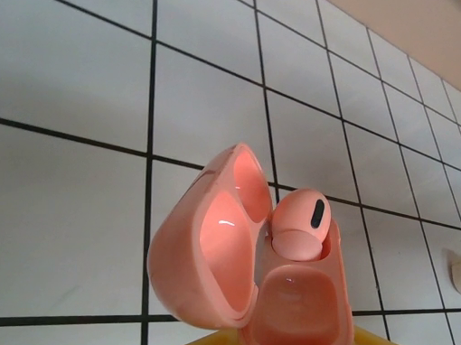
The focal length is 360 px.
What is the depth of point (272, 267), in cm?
7.8
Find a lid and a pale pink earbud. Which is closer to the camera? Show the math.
Lid: pixel (202, 250), depth ≈ 5.9 cm
Pale pink earbud: pixel (302, 214), depth ≈ 8.7 cm
Comparison: 5.9 < 8.7
Answer: lid
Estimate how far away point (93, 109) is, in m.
0.215
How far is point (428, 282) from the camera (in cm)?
36.3
